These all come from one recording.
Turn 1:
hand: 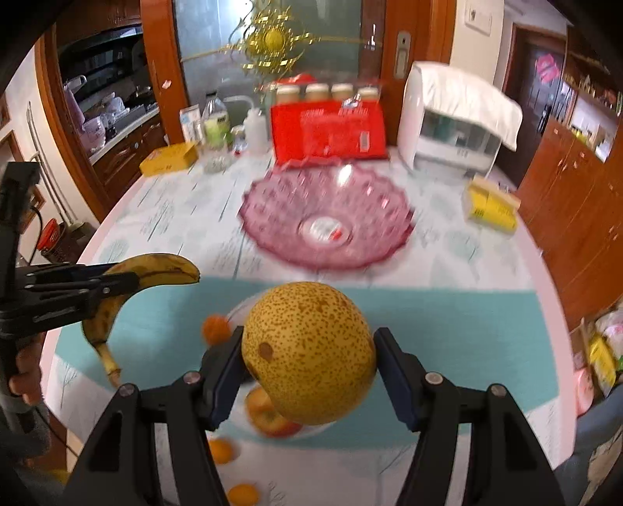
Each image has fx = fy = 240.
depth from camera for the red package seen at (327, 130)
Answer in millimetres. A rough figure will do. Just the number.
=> 487
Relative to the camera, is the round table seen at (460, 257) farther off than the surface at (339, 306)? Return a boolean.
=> true
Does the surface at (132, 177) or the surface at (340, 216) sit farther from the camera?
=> surface at (132, 177)
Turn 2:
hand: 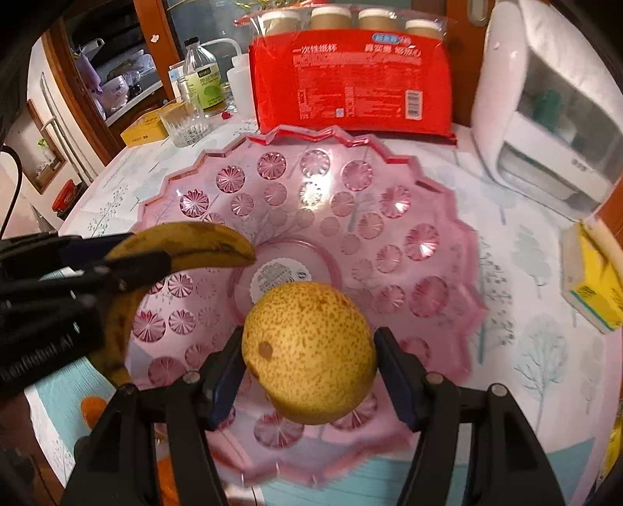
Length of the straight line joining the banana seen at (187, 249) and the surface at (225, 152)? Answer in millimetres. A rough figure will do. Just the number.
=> 126
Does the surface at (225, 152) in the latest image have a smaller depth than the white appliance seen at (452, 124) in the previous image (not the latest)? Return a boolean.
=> true
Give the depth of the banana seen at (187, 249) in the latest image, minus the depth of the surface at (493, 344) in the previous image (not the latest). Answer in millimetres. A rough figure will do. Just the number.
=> -150
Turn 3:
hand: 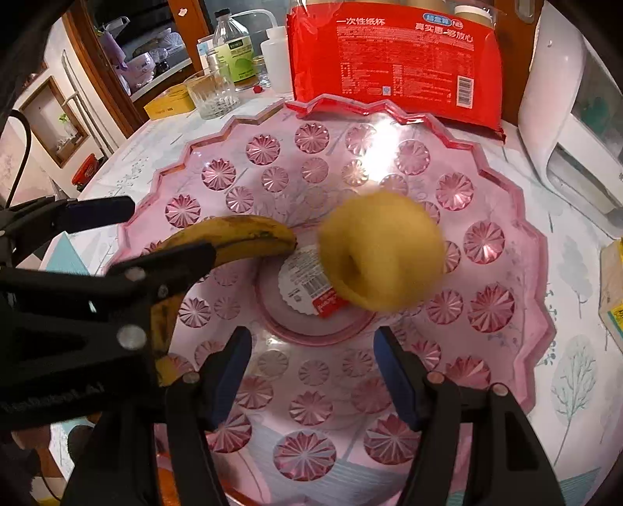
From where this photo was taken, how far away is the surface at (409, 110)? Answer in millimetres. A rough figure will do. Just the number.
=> 223
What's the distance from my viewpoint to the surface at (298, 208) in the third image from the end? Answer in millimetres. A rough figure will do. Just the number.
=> 440
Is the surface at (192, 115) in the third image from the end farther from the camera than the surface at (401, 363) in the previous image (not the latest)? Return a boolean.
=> true
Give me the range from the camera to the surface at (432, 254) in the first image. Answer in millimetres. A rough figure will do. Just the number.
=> 388
